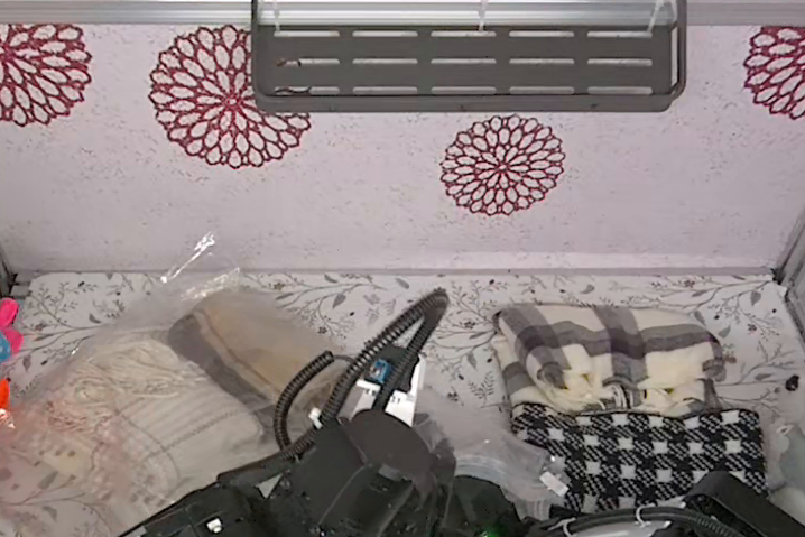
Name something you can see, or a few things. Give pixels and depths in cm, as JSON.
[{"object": "grey cream plaid scarf", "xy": [636, 360], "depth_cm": 106.1}]
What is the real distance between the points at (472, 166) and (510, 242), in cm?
15.6
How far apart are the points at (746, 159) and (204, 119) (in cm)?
73.1
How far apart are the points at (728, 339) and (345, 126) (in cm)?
60.5
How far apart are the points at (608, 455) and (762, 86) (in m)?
0.512
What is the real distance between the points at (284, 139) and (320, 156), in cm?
5.4
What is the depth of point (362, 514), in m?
0.499
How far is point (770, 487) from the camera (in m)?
0.951
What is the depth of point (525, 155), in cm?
113.3
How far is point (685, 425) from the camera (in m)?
1.004
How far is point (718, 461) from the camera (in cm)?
96.0
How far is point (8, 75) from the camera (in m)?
1.026
